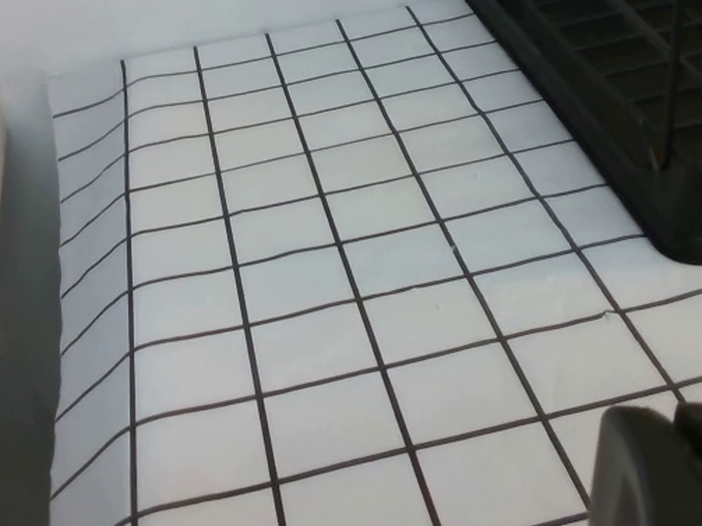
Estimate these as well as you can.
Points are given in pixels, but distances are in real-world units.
need distance the point at (67, 469) to the point at (260, 476)
No need to be exact. Straight line: 7 centimetres.
The point at (244, 14) or the point at (67, 469): which one is farther away from the camera? The point at (244, 14) is the more distant one.
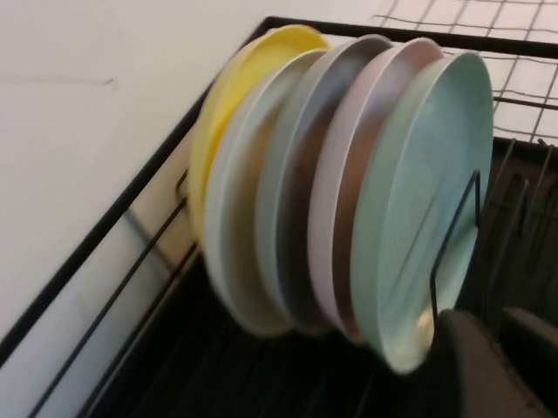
need distance the point at (528, 116) to the point at (255, 364)
No need to be exact. Straight line: 34 centimetres.
The point at (528, 116) or the point at (255, 364): which one is farther away from the camera? The point at (528, 116) is the more distant one.
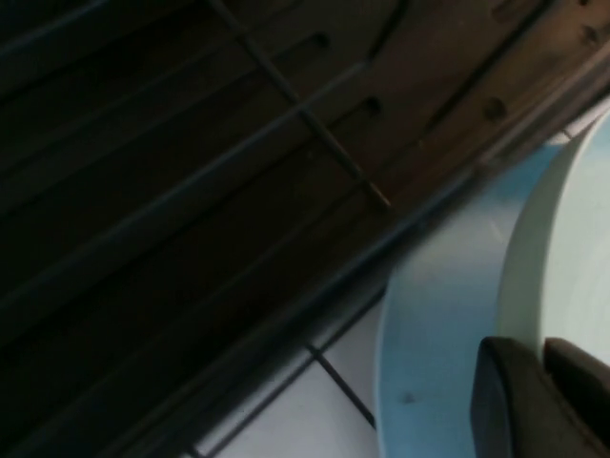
need distance the sky-blue plate at (438, 325) to the point at (278, 274)
No need to be exact. Straight line: 6 centimetres.
